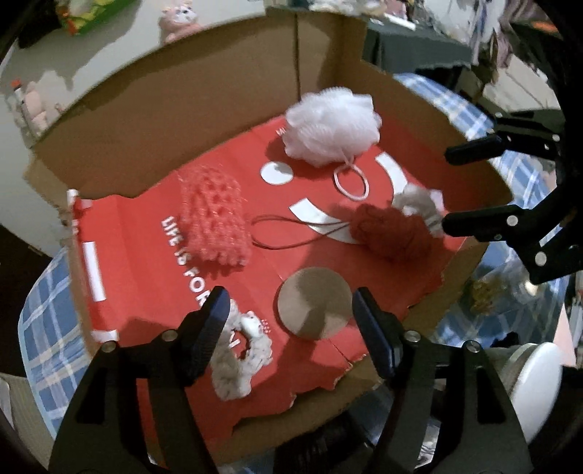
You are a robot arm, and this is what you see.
Question: In this picture, how far from the camera is the spot at (x=371, y=277)? A rough figure will do. Tell me briefly.
Answer: The distance from the camera to the spot at (x=371, y=277) is 17 cm.

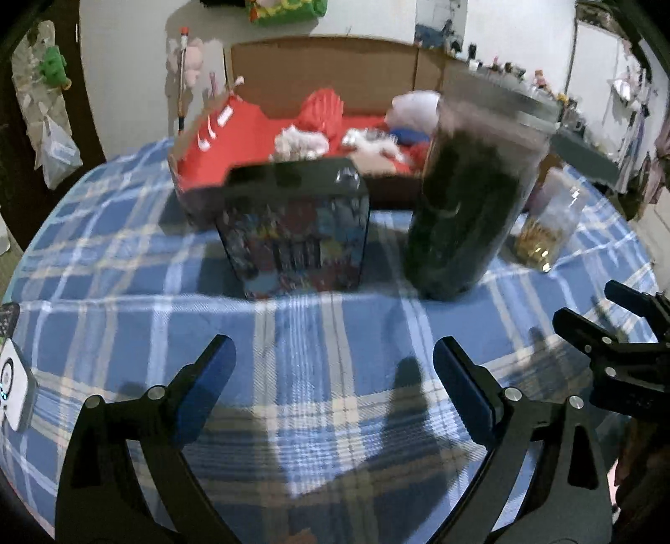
Question: In this picture, how far from the camera is the spot at (x=462, y=311)? A rough figure will do. Tell me briefly.
Answer: The distance from the camera to the spot at (x=462, y=311) is 14 cm.

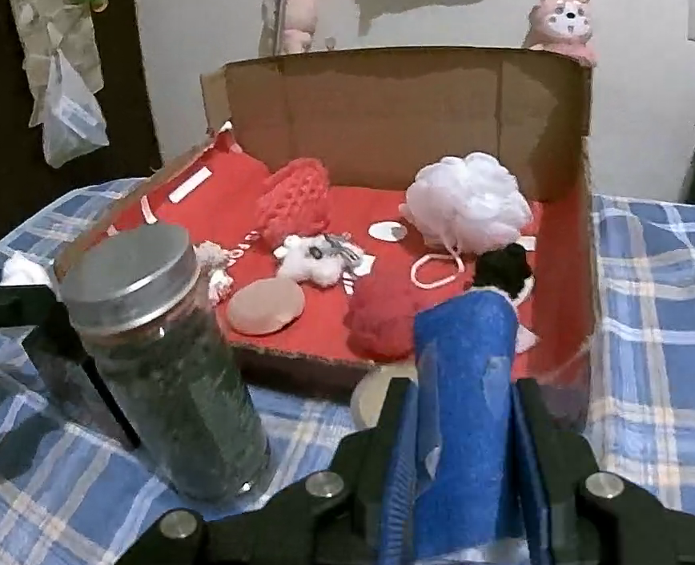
Question: In this picture, how far from the camera is the spot at (x=649, y=147)? A rough figure will do. Tell me briefly.
Answer: The distance from the camera to the spot at (x=649, y=147) is 110 cm.

